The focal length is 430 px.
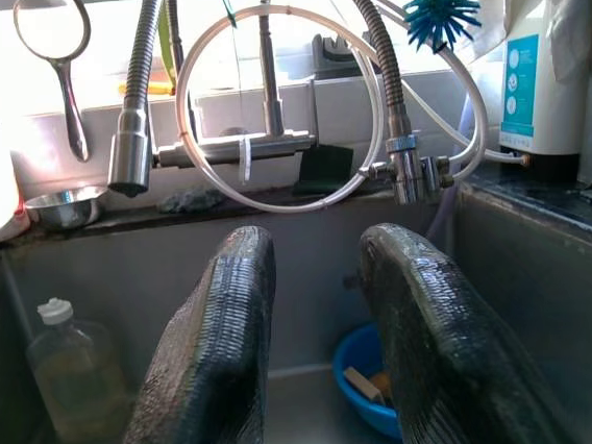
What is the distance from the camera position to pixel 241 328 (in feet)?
0.201

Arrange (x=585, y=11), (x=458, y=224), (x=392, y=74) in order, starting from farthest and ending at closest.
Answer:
(x=458, y=224)
(x=585, y=11)
(x=392, y=74)

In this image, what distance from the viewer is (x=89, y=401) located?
1.478 ft

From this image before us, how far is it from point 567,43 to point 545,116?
0.235ft

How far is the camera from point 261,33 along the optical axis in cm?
44.8

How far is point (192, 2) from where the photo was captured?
1.550 feet

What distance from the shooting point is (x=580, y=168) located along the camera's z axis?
40.1cm

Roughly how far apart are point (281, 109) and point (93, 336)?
329mm

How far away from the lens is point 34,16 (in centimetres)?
45.2

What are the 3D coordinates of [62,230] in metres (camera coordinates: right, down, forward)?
(-0.267, 0.010, 0.464)

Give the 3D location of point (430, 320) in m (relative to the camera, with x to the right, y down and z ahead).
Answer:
(0.020, 0.015, 0.064)

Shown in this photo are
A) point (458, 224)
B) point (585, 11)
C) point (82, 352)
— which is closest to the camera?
point (585, 11)

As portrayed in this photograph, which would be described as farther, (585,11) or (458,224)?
(458,224)

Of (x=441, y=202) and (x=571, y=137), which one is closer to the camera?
(x=571, y=137)

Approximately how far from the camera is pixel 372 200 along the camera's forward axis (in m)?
0.493

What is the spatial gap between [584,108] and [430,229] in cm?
19.6

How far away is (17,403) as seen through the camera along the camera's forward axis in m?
0.440

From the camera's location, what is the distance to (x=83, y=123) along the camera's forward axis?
49.3 centimetres

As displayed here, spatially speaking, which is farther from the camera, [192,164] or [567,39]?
[192,164]

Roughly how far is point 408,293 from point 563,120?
43.3 centimetres

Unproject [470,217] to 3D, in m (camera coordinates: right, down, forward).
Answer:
(0.193, -0.006, 0.462)

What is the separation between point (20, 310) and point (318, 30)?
495 millimetres

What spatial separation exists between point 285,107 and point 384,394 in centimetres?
34.8
